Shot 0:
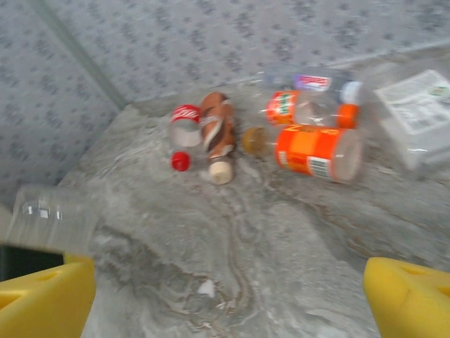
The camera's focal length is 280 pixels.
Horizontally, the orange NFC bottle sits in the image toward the right.
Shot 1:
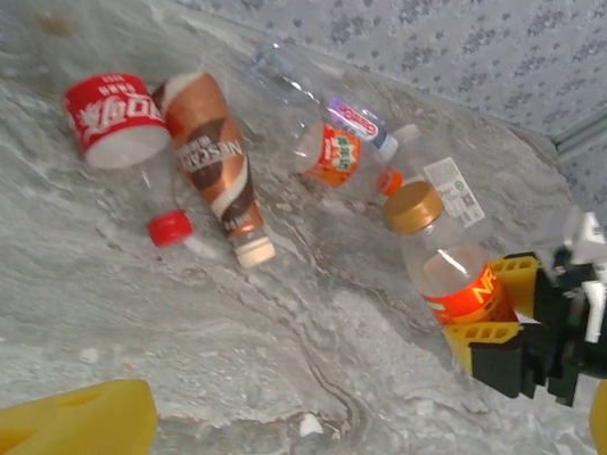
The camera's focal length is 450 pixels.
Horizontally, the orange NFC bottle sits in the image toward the right.
